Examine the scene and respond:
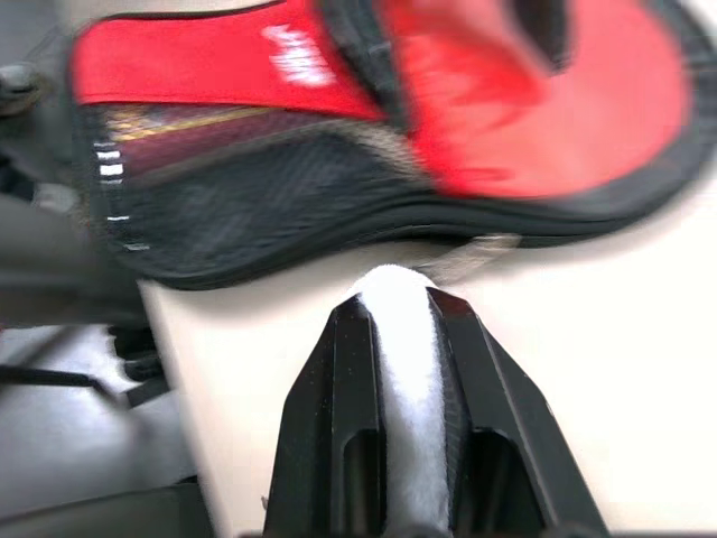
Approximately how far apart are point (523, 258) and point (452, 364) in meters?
0.11

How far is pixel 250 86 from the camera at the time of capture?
16.4 centimetres

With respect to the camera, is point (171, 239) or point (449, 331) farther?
point (171, 239)

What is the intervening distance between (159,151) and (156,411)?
835 mm

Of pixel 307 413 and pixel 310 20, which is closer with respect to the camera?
pixel 307 413

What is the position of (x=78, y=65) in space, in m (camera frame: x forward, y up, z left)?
(0.155, 0.072, 0.097)

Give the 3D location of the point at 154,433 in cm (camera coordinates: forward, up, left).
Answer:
(84.0, -31.5, 38.1)

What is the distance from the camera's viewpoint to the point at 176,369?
0.14m

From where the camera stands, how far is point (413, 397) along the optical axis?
0.230 ft

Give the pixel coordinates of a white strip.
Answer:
[408, 370]

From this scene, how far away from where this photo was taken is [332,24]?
0.17 m

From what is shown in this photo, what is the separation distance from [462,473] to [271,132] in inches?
5.12

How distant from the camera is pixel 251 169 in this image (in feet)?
0.50

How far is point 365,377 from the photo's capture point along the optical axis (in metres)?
0.07

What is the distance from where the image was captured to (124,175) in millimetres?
145

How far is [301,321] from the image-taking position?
5.86 inches

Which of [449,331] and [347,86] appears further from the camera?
[347,86]
